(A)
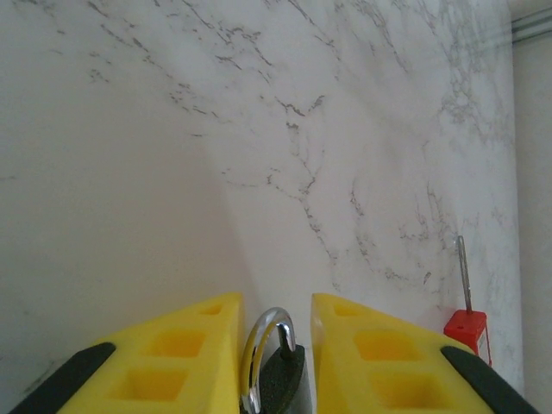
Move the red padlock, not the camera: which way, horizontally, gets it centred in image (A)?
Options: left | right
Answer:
left
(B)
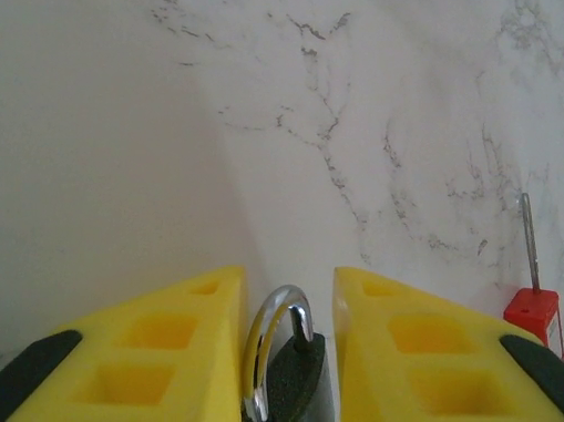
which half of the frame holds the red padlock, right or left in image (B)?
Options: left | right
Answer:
right
